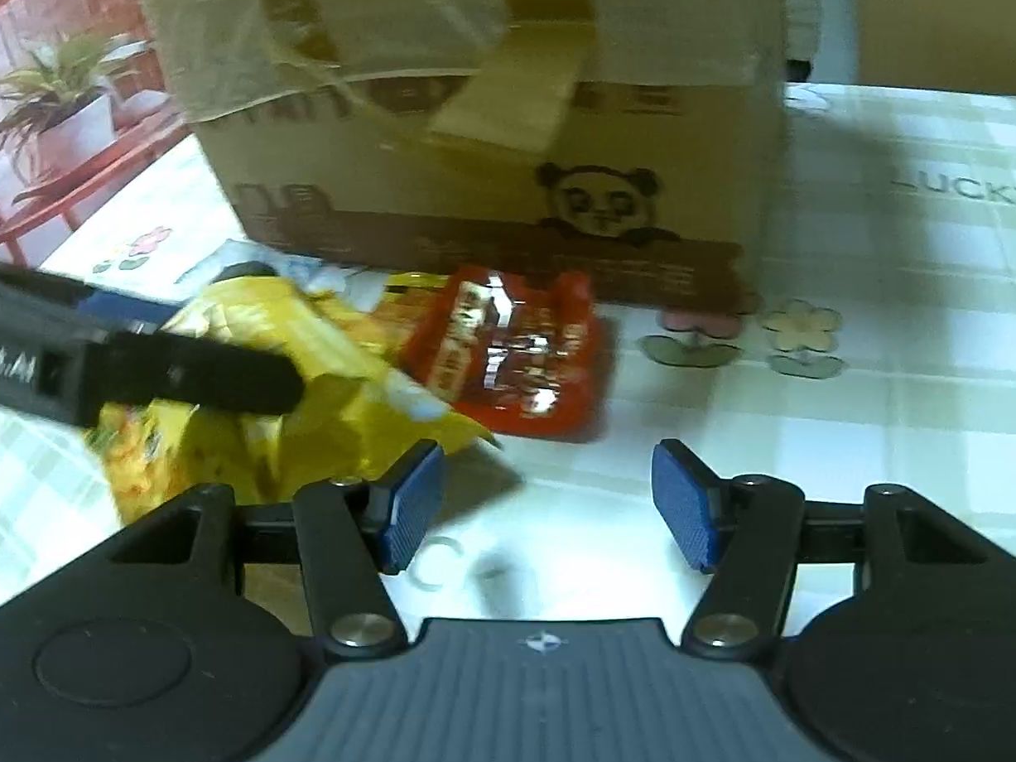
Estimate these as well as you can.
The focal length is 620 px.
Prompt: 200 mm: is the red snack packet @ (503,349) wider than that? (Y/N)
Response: N

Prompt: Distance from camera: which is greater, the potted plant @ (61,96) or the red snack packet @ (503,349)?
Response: the potted plant

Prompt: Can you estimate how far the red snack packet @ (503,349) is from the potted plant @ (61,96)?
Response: 95.0 cm

